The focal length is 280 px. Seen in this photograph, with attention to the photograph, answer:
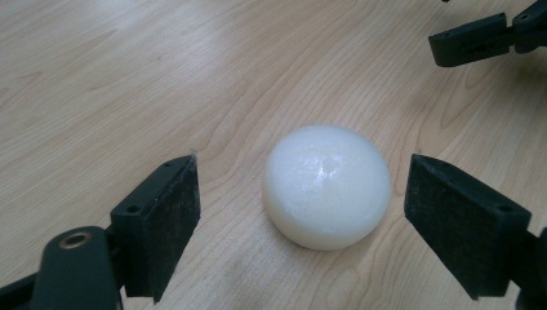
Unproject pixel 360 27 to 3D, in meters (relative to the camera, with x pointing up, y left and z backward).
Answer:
(0.117, -0.080, -0.255)

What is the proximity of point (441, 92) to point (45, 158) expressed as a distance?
0.29 metres

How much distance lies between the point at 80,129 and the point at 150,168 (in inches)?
2.58

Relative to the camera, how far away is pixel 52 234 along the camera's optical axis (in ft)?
0.52

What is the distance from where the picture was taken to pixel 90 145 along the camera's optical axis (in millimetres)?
191

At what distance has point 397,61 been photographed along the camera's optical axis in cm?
23.2

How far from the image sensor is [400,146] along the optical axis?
0.19 metres

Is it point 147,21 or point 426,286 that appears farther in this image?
point 147,21

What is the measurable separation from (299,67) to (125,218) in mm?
194

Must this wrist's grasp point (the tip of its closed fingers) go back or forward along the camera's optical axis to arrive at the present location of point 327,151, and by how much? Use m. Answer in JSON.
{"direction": "forward", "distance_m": 0.030}

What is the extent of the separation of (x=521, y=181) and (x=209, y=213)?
0.19 m

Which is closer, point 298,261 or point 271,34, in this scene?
point 298,261

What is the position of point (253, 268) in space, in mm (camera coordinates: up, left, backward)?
(-60, 11, -150)

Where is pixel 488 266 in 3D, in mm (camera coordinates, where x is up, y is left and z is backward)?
(-26, -51, -66)

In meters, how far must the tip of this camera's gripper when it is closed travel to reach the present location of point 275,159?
0.03

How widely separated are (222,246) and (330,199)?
0.221ft

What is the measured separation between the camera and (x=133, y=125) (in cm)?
19.9

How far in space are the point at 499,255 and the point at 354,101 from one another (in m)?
0.16

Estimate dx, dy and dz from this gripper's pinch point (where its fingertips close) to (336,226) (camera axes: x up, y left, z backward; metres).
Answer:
(-0.025, -0.019, -0.015)

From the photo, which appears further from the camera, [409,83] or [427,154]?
[409,83]

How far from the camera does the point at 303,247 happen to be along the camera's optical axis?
0.509 feet

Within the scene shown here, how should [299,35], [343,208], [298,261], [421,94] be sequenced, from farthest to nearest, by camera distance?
1. [299,35]
2. [421,94]
3. [298,261]
4. [343,208]

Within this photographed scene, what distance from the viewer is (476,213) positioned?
68mm

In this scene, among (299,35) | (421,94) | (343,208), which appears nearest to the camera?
(343,208)

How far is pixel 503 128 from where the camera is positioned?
195 mm

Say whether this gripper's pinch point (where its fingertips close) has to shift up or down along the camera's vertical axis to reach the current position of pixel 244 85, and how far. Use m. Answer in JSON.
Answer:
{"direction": "up", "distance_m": 0.061}

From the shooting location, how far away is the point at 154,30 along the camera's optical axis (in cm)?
25.5
